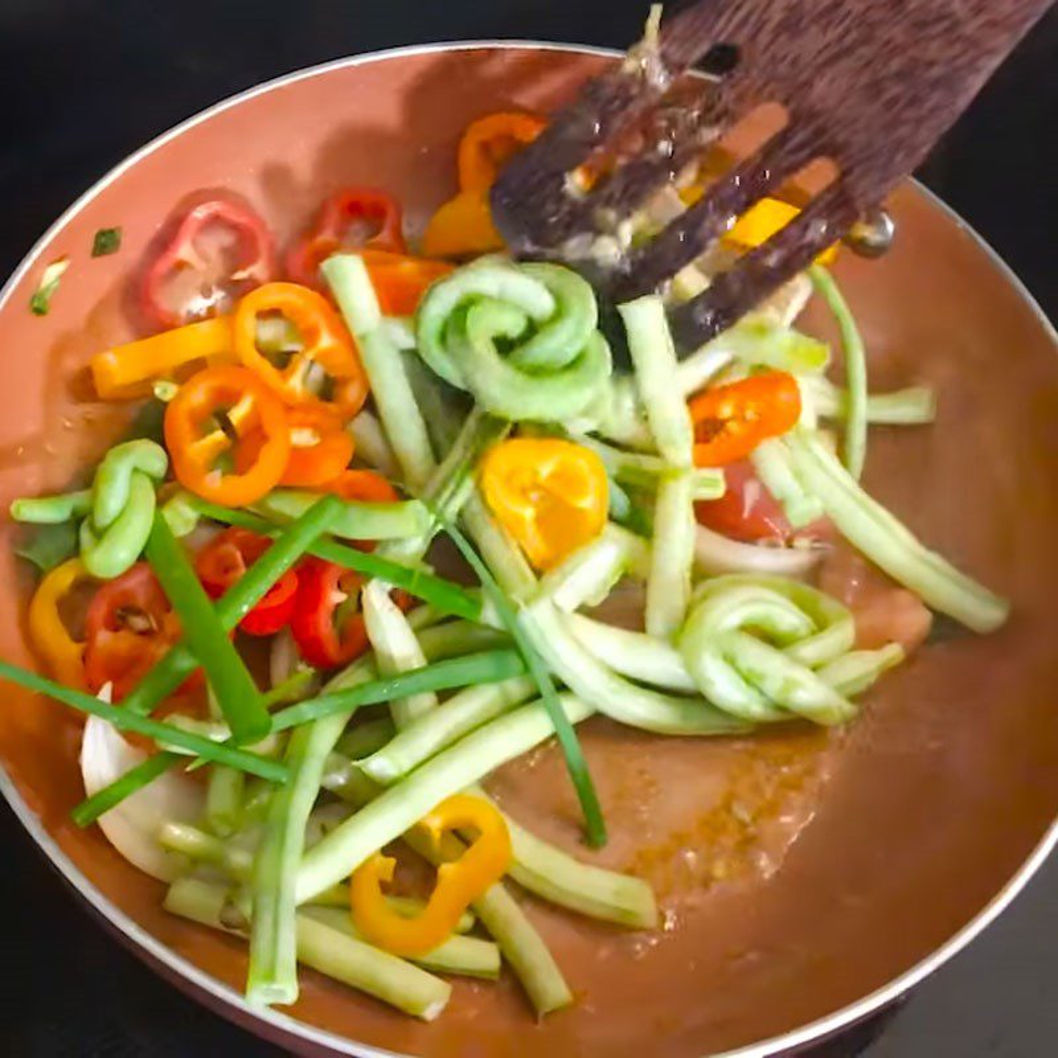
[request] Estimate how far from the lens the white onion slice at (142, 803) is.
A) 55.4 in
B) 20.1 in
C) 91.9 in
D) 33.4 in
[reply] B
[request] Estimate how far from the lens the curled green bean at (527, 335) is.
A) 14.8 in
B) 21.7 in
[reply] B
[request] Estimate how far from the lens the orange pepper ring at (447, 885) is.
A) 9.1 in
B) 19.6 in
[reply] B
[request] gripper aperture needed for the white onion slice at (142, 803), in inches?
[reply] 0.8 in
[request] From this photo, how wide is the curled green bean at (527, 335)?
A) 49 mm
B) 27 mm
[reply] A
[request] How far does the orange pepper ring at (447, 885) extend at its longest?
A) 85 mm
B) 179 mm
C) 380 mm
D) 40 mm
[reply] D
